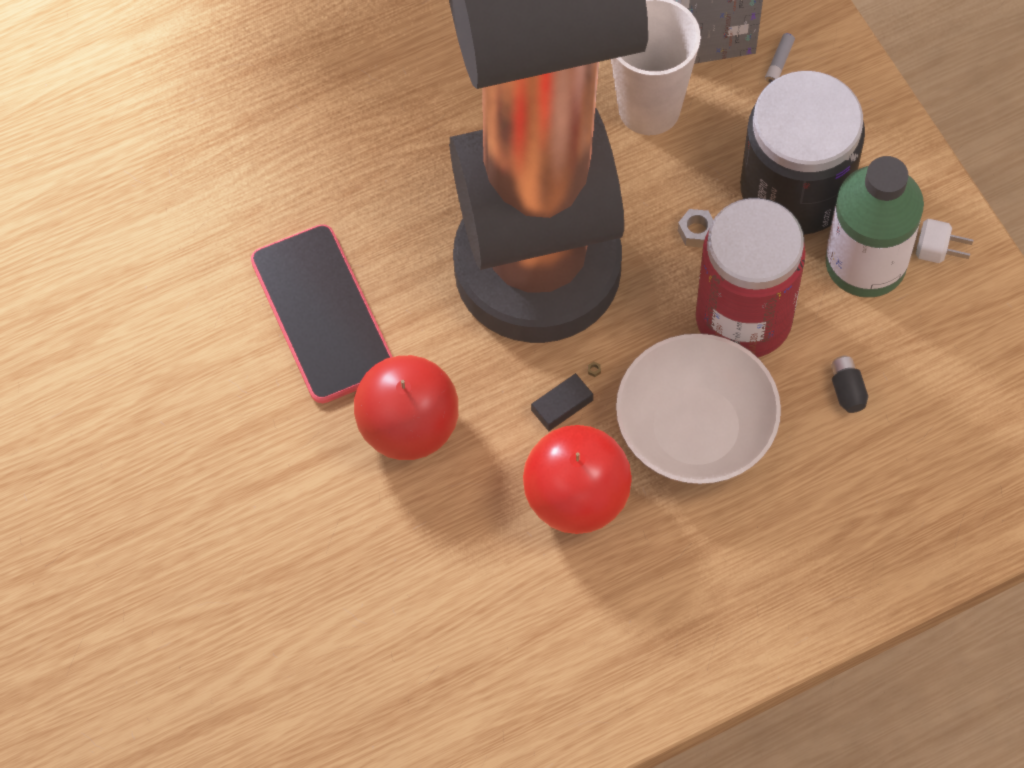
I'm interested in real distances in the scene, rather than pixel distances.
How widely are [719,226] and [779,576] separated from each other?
25.9cm

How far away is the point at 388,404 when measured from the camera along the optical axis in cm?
174.8

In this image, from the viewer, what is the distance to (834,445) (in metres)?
1.803

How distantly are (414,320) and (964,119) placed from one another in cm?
124.6

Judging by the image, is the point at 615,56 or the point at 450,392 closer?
the point at 615,56

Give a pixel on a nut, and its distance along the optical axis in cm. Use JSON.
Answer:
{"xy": [692, 219], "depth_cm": 187.8}

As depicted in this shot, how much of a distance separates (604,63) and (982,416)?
0.419 meters

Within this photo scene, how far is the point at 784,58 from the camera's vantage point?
193.6 cm

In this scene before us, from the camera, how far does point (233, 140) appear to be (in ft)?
6.312

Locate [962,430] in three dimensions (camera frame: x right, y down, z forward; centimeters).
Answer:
(33.7, 3.5, 180.6)

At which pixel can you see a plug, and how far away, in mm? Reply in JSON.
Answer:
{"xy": [849, 385], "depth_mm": 1799}

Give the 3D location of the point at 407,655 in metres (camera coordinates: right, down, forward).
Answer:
(-0.075, 0.196, 1.741)

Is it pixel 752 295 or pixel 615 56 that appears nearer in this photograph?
pixel 615 56

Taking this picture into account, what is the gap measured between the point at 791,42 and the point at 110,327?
587 millimetres

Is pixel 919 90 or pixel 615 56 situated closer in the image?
pixel 615 56

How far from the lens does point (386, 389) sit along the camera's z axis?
175.2 cm

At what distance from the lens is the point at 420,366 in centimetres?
176.4

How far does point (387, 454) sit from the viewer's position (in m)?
1.771

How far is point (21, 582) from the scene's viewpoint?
177.0cm
